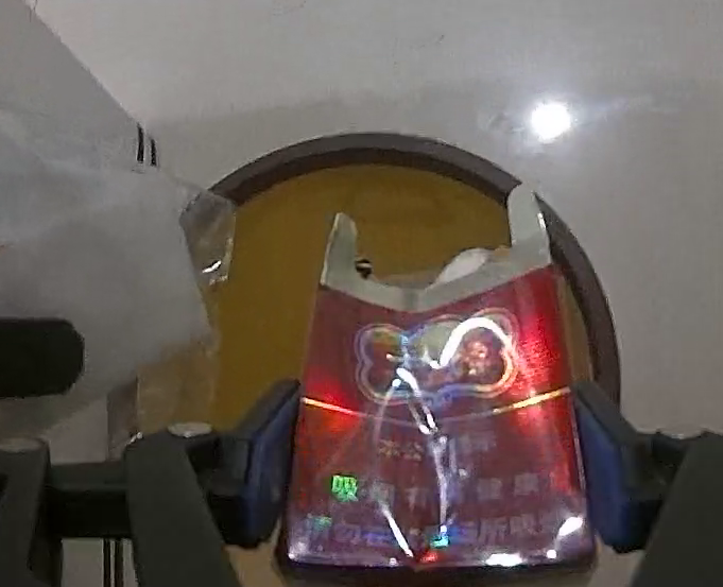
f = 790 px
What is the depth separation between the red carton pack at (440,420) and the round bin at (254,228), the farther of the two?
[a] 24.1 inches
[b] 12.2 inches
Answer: b
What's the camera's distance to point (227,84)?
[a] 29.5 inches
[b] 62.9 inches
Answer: a
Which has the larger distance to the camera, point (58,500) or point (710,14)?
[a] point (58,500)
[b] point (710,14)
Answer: b
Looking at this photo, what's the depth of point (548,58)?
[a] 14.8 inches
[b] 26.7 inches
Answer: b
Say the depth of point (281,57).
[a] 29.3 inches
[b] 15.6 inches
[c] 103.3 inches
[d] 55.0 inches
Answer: a
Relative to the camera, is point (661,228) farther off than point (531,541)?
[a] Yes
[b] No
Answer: a
